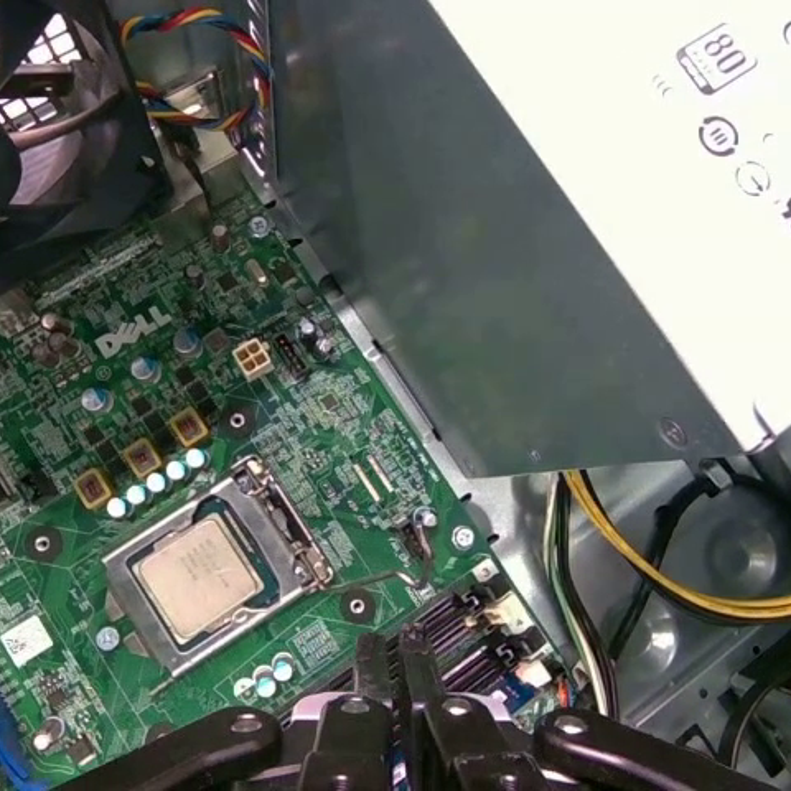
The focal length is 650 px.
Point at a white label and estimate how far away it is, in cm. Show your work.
Position in the image: (28, 638)
Opposite edges: (9, 652), (45, 628)
Size in the image = sqrt((45 - 9)^2 + (652 - 628)^2) = 43 px
Physical size ≈ 1.3 cm
Distance from the camera = focal length * physical size / size in the image = 650 * 1.3 / 43 = 19.7 cm
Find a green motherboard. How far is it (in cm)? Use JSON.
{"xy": [170, 378], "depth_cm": 22.6}
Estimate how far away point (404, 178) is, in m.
0.141
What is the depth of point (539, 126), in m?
0.096
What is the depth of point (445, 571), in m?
0.225
